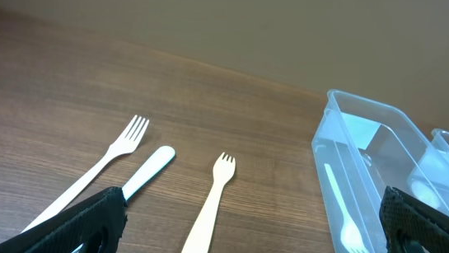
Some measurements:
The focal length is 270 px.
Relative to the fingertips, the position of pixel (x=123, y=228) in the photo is lower.
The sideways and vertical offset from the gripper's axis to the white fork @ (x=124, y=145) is 15.9 centimetres to the left and 11.7 centimetres down.
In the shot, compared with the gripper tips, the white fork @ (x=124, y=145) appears higher.
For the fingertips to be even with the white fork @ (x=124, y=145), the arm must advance 20.3 centimetres.
